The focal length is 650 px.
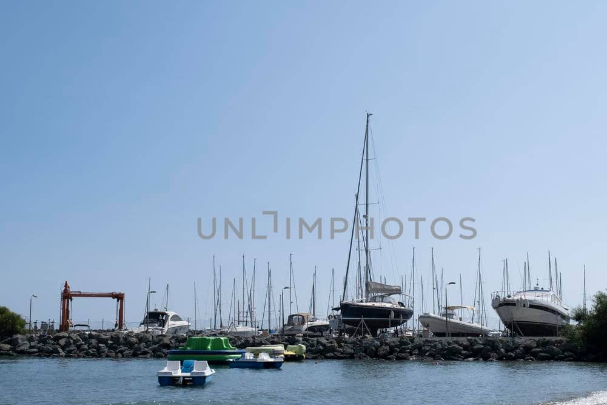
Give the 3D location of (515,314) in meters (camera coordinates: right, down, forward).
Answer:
(24.86, 13.21, 74.95)

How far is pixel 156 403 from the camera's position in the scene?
83.1 feet

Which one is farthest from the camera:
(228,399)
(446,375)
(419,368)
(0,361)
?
(0,361)

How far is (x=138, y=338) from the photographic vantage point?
246 feet

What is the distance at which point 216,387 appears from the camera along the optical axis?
110 feet

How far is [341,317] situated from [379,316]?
13.4 ft

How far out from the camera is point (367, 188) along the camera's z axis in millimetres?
64234

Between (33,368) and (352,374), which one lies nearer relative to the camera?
(352,374)

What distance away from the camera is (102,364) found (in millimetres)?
56467

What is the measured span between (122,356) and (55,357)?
281 inches

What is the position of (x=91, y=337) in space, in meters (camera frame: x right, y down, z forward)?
(-24.37, 15.65, 75.76)

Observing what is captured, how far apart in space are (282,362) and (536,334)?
37.5 meters

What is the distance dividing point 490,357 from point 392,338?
13.6m

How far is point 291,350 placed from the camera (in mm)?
60040

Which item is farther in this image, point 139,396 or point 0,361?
point 0,361

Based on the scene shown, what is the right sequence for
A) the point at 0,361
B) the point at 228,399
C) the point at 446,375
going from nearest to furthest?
1. the point at 228,399
2. the point at 446,375
3. the point at 0,361

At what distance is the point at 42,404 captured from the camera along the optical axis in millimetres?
26009

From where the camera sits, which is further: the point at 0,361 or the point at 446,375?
the point at 0,361

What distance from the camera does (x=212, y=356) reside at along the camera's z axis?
50875 mm

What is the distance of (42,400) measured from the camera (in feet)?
90.4

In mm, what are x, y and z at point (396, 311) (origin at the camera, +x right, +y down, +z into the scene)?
(9985, 11763, 69154)

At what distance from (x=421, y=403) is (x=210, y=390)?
11.3 m

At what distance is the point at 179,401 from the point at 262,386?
8119 mm
